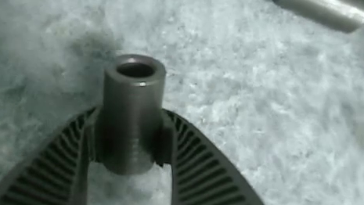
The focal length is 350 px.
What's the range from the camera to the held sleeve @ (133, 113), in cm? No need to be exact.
10 cm.
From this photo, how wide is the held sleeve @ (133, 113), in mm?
18 mm.
